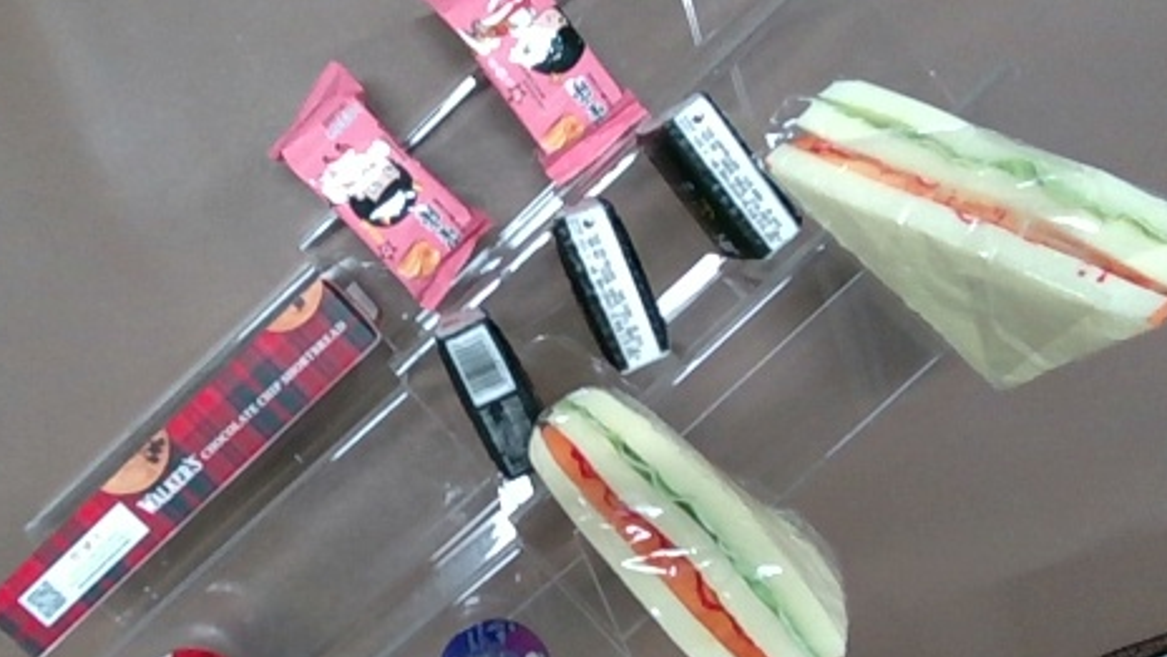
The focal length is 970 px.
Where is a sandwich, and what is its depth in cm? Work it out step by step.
Location: (1034, 255)
Opposite edges: (773, 148), (1154, 325)
Size in pixels = √((1154 - 773)² + (325 - 148)²) = 420 px
True size ≈ 14.9 cm
Distance from the camera = focal length · true size / size in pixels = 970 · 14.9 / 420 = 34.4 cm
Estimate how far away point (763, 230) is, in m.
0.41
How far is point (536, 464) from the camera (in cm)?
40.2
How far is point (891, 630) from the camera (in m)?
0.59
